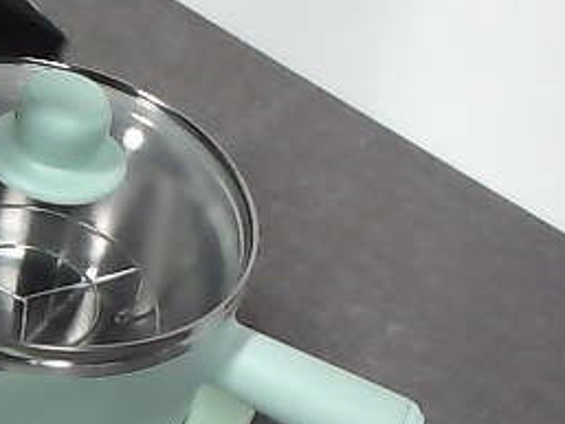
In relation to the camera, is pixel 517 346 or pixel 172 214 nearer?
pixel 172 214

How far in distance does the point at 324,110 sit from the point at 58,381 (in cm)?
46.3

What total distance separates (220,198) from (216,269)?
0.029m

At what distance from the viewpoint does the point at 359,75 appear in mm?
750

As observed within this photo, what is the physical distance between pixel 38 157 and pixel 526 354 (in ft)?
1.220

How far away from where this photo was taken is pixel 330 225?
0.638m

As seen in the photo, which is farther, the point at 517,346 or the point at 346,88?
the point at 346,88

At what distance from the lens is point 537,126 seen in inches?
27.52

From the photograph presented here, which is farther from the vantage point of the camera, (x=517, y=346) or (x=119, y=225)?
(x=517, y=346)

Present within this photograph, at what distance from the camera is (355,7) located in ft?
2.390

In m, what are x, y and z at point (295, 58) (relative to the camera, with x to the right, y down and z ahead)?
(0.010, -0.116, 0.769)

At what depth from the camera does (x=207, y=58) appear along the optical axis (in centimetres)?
74.2

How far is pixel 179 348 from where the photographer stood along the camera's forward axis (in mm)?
327

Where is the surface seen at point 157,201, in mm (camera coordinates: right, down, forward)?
(-51, -4, 405)

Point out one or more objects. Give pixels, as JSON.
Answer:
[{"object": "lid", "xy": [29, 203]}]

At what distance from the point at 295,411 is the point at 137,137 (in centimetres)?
12.8

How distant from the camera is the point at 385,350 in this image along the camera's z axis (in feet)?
1.855

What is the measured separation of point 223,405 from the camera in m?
0.420
